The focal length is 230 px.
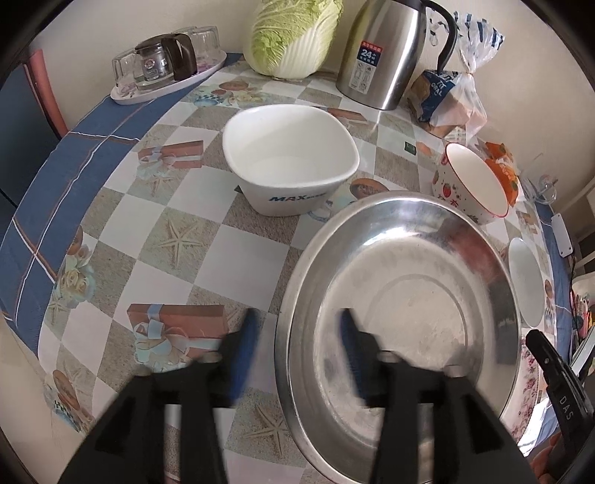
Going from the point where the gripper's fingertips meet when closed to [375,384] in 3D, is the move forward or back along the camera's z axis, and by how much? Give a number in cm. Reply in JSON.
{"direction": "back", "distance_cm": 6.2}

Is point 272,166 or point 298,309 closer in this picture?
point 298,309

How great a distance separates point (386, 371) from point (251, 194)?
0.150 meters

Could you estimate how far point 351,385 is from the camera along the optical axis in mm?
136

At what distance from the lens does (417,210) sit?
0.554 ft

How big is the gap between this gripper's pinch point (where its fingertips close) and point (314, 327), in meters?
0.022

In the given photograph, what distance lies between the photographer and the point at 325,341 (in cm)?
14.4

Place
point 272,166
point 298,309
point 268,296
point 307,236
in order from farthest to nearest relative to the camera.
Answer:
point 272,166 → point 307,236 → point 268,296 → point 298,309

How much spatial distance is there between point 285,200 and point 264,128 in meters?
0.091

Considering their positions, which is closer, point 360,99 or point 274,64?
point 274,64

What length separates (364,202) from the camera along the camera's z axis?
15.3 cm

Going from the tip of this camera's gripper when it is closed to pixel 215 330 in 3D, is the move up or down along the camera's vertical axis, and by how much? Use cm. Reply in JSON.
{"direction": "down", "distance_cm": 2.5}

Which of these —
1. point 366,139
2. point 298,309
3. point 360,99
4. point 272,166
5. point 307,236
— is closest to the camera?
point 298,309

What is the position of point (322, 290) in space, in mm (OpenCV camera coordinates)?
(17, 23, 150)

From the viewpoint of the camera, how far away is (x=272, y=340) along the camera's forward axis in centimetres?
17.0

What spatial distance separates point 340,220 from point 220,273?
0.108 metres

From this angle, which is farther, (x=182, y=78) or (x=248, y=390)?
(x=182, y=78)

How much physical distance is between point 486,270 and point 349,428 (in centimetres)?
18.6

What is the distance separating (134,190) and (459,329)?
1.193ft

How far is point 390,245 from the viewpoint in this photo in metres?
0.179

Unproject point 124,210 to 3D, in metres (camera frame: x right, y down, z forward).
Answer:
(-0.188, -0.049, 0.194)

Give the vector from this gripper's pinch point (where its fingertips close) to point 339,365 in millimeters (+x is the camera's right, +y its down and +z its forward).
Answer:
(29, 39, 10)

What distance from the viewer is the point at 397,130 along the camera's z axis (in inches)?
11.96

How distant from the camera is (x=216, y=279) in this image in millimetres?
183

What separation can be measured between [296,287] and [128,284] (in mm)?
161

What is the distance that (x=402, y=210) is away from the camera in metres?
0.167

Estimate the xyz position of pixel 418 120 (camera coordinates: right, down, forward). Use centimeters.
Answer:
(22.6, -25.0, 32.5)
